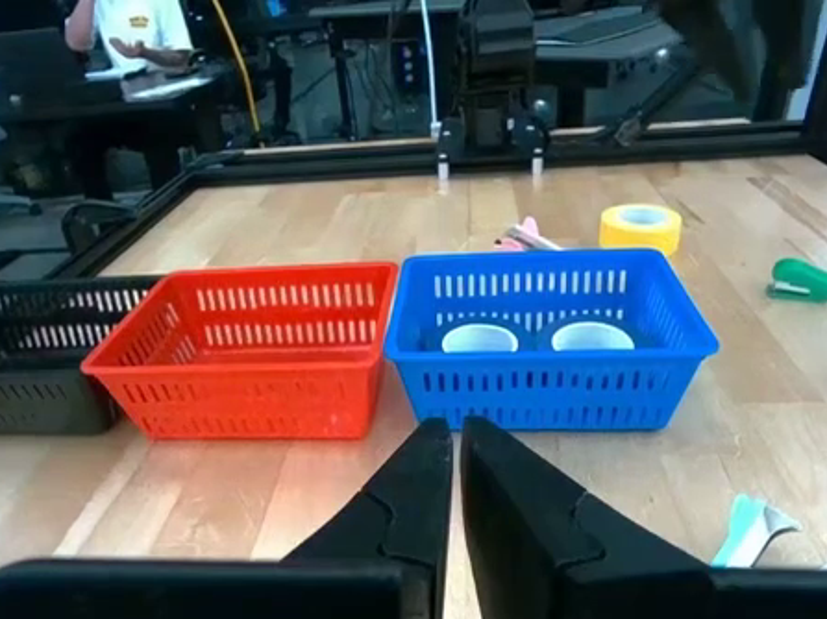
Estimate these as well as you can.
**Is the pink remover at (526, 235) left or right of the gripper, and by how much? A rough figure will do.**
9 cm to the right

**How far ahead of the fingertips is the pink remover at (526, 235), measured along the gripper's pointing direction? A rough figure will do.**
~39 cm

